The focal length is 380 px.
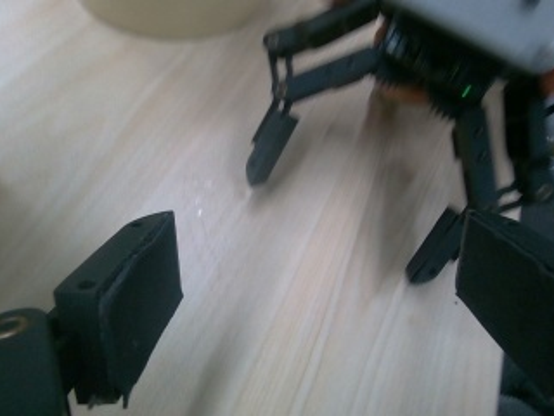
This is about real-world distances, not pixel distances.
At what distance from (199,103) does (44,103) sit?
8.3cm

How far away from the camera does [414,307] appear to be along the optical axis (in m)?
0.18

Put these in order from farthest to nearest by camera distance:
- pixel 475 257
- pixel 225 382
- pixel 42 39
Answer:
1. pixel 42 39
2. pixel 225 382
3. pixel 475 257

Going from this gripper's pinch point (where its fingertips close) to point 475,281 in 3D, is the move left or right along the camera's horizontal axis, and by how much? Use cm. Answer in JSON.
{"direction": "right", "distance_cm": 3.7}

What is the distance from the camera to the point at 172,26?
9.11 inches

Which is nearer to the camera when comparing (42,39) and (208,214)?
(208,214)

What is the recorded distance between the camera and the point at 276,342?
0.17 meters

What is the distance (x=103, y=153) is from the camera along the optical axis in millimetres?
195

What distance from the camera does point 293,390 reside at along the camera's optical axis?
15.9 cm

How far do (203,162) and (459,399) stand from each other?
0.17m

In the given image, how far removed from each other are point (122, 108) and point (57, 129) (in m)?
0.03

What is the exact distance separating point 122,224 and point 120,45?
12.1 cm

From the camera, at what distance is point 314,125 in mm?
227

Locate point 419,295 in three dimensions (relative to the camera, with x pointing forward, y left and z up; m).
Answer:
(0.187, -0.072, -0.044)

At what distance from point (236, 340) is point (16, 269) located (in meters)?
0.10

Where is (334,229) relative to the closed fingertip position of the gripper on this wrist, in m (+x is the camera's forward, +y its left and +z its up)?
(0.084, -0.019, -0.004)

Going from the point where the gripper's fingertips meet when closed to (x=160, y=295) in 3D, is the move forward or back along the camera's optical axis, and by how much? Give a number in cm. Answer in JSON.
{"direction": "back", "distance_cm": 2.6}

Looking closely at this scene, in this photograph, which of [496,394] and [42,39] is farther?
[42,39]

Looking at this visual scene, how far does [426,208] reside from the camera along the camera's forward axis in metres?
0.21

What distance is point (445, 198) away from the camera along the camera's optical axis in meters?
0.22

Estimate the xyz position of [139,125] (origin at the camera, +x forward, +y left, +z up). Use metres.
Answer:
(0.207, 0.075, 0.045)

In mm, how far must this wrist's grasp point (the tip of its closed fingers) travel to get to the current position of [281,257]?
74

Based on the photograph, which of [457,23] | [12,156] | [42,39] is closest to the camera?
[457,23]

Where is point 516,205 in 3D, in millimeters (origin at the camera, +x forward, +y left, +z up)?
(162, -105, 1)

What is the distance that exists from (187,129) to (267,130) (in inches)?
2.22

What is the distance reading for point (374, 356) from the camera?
0.17 meters
